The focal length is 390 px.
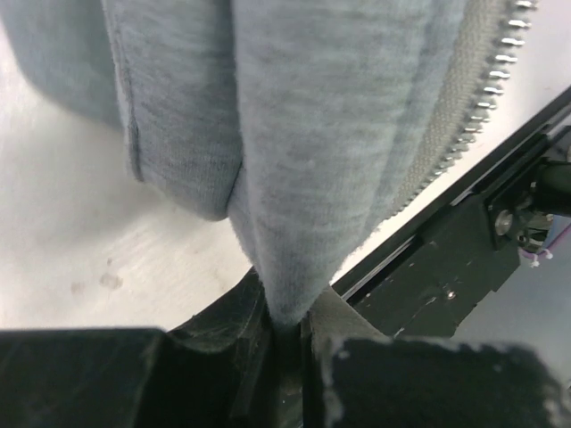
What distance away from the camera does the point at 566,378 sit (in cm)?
66.3

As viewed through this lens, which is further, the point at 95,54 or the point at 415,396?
the point at 95,54

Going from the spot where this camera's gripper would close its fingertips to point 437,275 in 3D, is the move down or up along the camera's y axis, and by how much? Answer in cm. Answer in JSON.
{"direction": "down", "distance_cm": 4.5}

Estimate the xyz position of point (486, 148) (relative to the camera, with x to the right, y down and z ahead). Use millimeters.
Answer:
(210, -68, 392)

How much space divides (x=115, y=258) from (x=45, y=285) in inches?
1.43

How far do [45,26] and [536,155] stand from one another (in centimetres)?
48.4

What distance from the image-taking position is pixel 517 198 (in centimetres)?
42.9

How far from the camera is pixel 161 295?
9.64 inches

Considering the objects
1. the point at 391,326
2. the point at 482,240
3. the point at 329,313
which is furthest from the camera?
the point at 482,240

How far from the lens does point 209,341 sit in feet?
0.227

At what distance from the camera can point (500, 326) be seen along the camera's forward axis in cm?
48.4

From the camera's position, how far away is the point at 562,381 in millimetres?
654

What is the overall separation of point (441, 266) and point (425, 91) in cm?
35.0

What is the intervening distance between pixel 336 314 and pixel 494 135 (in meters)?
0.386

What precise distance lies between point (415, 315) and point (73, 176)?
0.318 metres

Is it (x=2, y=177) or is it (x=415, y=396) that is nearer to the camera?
(x=415, y=396)

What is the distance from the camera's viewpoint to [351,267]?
0.327m

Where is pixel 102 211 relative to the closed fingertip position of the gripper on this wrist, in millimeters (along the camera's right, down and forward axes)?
(-103, -20, 68)

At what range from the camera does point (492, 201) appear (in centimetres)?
40.5

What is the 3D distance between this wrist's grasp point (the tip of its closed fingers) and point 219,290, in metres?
0.129

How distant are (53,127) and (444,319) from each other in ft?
1.277

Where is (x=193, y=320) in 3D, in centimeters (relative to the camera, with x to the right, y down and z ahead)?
(-2.0, 2.4, 8.6)

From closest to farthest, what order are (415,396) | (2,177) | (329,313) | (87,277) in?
1. (415,396)
2. (329,313)
3. (2,177)
4. (87,277)

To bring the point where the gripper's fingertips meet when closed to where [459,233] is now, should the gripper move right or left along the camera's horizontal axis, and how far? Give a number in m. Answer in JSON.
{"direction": "right", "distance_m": 0.178}

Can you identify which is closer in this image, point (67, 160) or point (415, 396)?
point (415, 396)

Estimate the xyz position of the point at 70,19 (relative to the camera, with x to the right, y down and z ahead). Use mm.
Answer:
(-104, -95, 192)

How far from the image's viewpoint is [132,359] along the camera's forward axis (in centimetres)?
3.3
